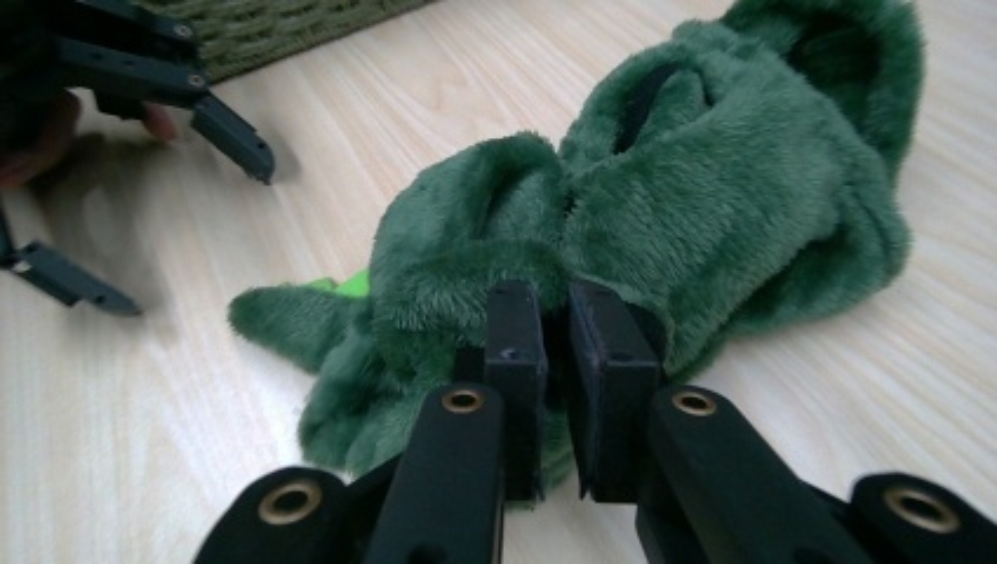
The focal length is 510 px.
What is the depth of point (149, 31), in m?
0.215
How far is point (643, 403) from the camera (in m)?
0.077
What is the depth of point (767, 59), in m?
0.170
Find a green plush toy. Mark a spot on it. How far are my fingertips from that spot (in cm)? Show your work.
Where the fingertips would meet: pixel (538, 311), depth ≈ 11.2 cm
Green plush toy: pixel (708, 200), depth ≈ 15.0 cm
Ahead = object depth - fingertip depth = 15.0 - 11.2 = 3.8 cm
Right of the fingertips ≈ 5.3 cm
Down from the fingertips ≈ -3.0 cm
Total distance = sqrt(ahead^2 + right^2 + down^2) = sqrt(3.8^2 + 5.3^2 + (-3.0)^2) = 7.2 cm
